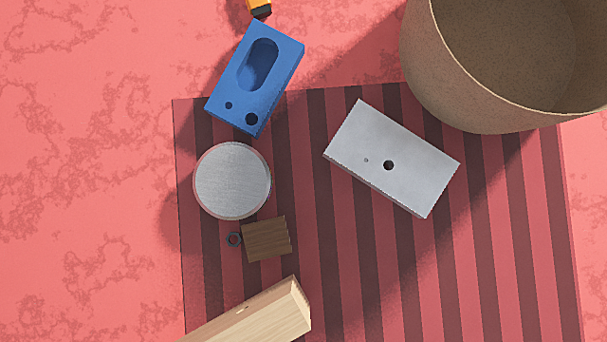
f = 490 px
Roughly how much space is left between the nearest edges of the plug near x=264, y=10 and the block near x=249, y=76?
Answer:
about 7 mm
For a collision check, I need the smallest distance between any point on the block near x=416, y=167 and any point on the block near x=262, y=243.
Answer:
about 80 mm
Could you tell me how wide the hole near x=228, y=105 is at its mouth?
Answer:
about 9 mm
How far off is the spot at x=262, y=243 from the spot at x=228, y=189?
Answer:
about 69 mm
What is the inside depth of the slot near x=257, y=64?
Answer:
about 21 mm
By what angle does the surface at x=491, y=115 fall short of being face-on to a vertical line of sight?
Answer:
about 88°
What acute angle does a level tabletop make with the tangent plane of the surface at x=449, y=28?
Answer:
about 0°
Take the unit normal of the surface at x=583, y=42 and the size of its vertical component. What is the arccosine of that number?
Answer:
about 84°
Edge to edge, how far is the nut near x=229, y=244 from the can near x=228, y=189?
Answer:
about 13 mm
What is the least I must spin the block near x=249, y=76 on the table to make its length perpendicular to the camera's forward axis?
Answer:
about 62°
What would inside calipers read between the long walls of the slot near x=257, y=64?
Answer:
about 32 mm
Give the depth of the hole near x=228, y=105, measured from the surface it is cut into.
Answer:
about 5 mm
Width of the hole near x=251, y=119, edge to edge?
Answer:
about 14 mm
